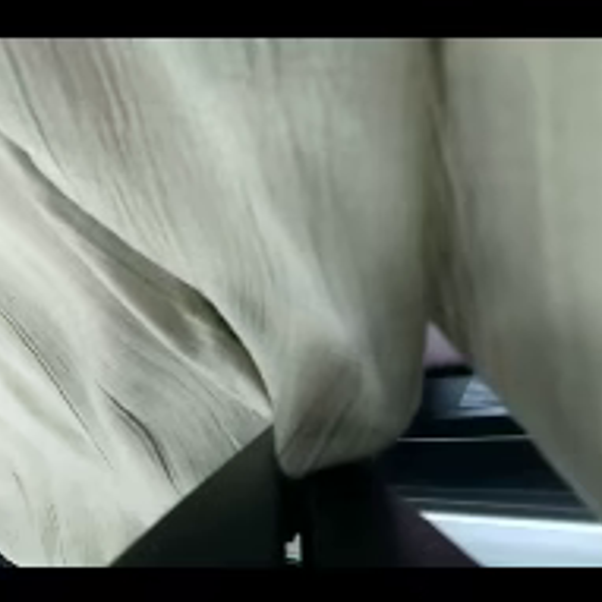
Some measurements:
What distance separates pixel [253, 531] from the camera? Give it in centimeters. That's 10.8 cm.
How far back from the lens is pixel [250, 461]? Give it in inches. It's about 5.4 in away.
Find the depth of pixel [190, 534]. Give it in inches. 4.1 in, roughly.
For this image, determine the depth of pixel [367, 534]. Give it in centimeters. I'd say 10.7 cm.
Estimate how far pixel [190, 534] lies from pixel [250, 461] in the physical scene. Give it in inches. Roughly 1.3 in in a straight line.
